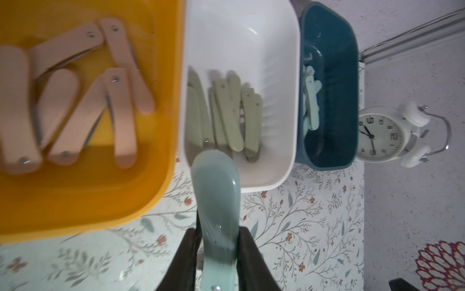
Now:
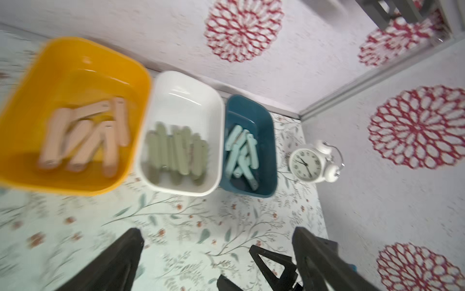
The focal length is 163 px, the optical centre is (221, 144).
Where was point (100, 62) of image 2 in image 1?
out of view
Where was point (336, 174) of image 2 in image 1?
[422, 158]
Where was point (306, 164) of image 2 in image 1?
[372, 136]
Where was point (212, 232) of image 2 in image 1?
hidden
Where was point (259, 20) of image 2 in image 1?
out of view
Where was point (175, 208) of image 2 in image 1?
[182, 204]
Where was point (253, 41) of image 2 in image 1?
out of view
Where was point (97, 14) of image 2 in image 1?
out of view
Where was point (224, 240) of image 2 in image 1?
hidden
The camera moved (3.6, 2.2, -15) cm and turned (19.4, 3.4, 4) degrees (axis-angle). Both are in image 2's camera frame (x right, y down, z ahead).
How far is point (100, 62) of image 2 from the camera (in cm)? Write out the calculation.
Same point in image 1: out of view, so can't triangulate
Estimated depth ≈ 31.7 cm
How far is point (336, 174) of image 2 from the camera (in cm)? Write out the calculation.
Same point in image 1: (422, 158)
Lens distortion: small
Corrected for the turn = (422, 158) rotated by (-19.4, -3.4, -4) degrees = (415, 200)
Shift in x = 415 - 336 = 79 px
Pixels from centre = 415 - 221 = 194 px
Depth = (focal length · move right - pixels from centre · move ahead) / shift = (163 · 3.6 - 194 · (-15)) / 79 = (586.8 - (-2910)) / 79 = 3496.8 / 79 = 44.3 cm
